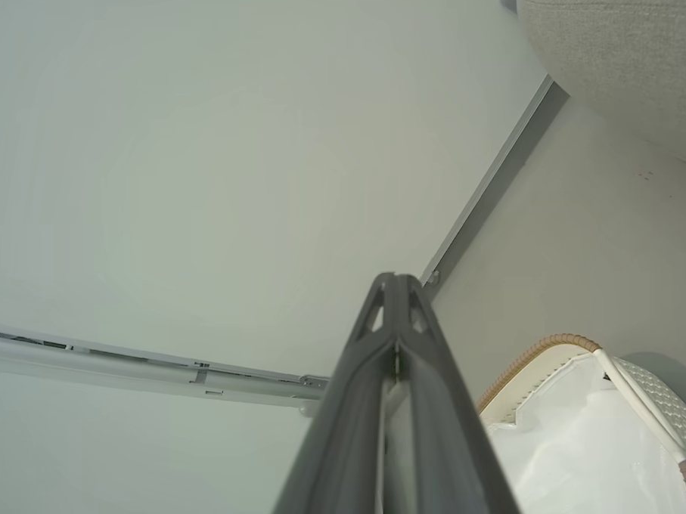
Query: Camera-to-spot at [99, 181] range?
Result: Estimated at 68 centimeters.
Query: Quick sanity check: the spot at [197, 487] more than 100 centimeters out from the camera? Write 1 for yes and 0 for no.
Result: 0
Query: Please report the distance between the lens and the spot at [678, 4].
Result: Depth: 17 centimeters.
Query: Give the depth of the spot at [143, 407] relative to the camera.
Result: Approximately 77 centimeters.
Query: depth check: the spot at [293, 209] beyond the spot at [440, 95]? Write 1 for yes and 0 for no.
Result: 1
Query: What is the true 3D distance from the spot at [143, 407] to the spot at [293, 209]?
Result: I get 49 centimeters.
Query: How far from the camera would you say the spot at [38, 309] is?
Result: The spot at [38, 309] sits about 83 centimeters away.
